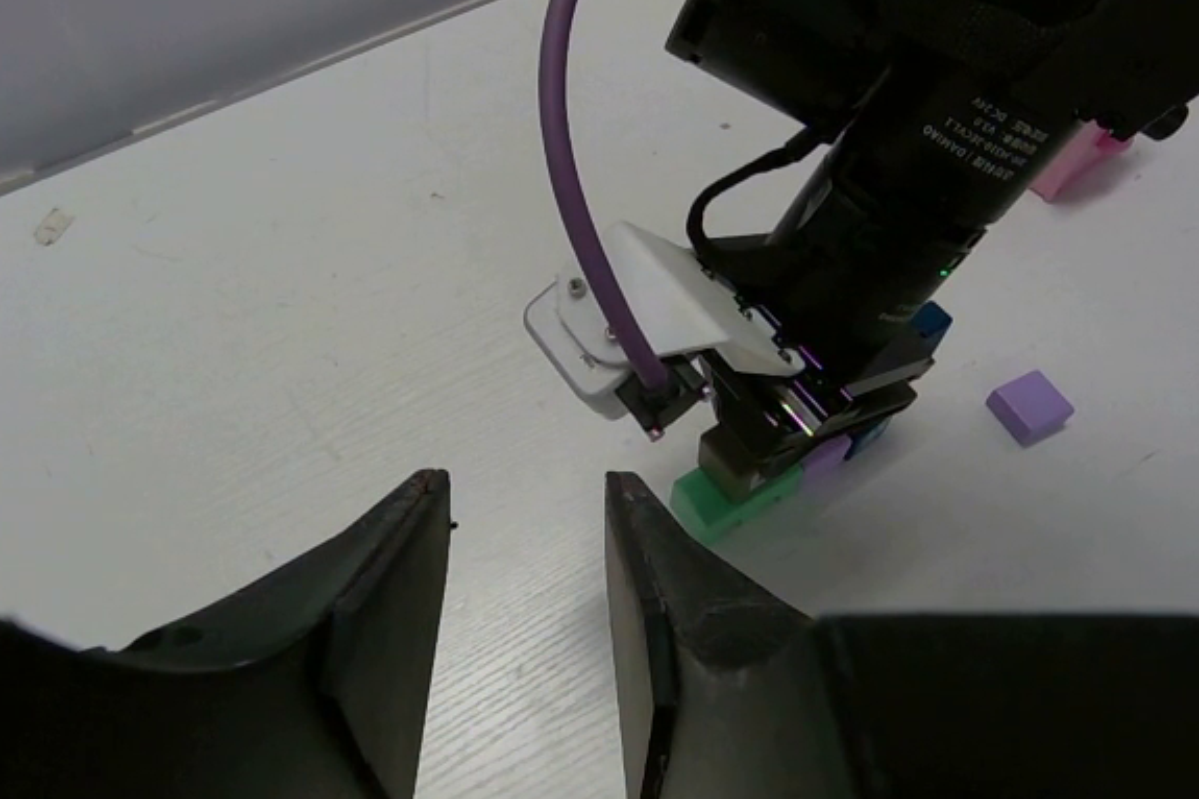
> Suppose a toy car drives from the small purple block at (x=1031, y=407) straight to the photo's right side. Does it have to cross the middle of the photo?
a. no
b. yes
a.
> For a person facing the camera, which one is on their left, the small purple block at (x=1031, y=407) or the green block at (x=701, y=507)?
a. the green block
b. the small purple block
b.
